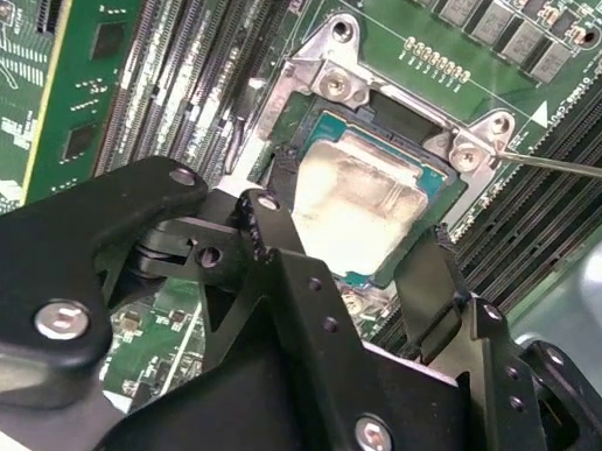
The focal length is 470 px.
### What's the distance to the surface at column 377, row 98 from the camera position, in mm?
136 mm

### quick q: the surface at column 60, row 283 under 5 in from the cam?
yes

